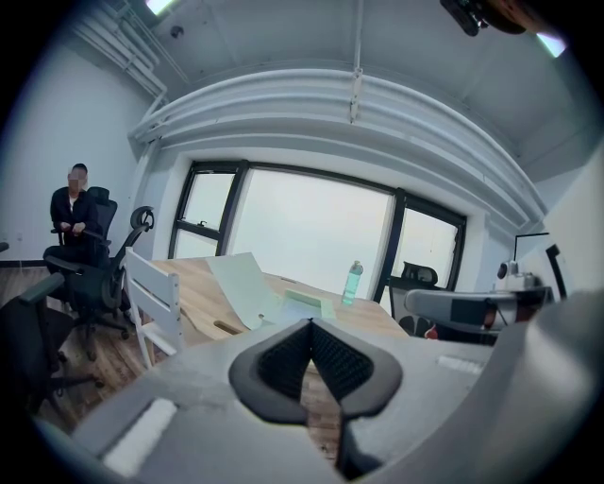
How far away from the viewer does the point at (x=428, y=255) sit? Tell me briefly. About 116.6 cm from the camera.
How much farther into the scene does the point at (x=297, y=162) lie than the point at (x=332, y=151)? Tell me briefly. Just about 23.8 cm.
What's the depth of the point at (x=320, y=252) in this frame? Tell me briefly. 135.5 cm, roughly.
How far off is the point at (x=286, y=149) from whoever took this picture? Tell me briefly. 108.7 cm from the camera.
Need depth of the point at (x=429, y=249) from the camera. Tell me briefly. Roughly 116.5 cm from the viewpoint.
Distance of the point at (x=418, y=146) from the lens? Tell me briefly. Around 80.9 cm.
